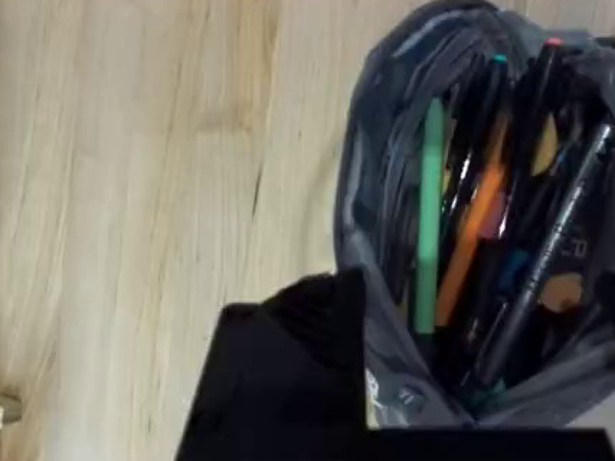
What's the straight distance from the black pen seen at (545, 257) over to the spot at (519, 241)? Approximately 0.014m.
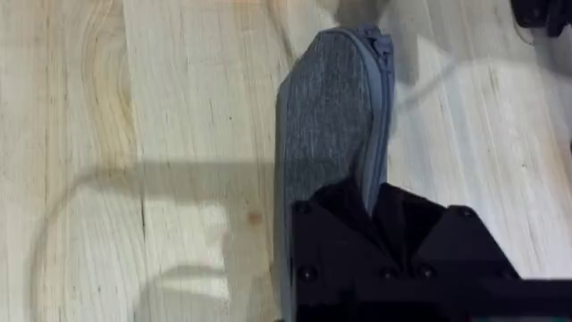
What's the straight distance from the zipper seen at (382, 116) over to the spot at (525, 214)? Approximately 0.216m.
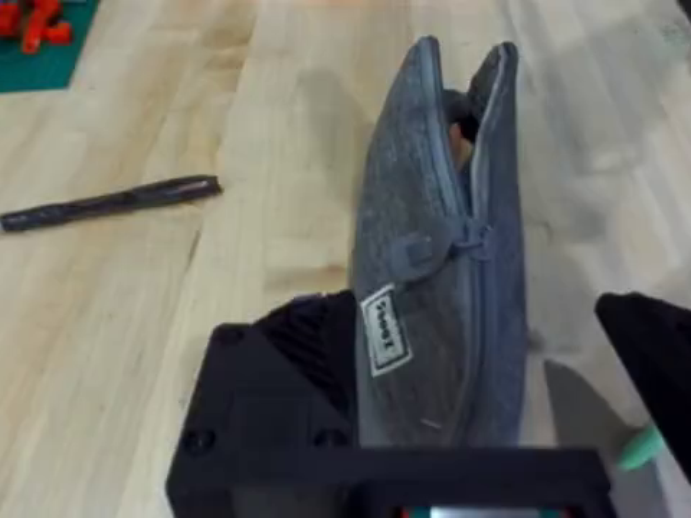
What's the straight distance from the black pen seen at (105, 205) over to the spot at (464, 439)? Approximately 0.249m.
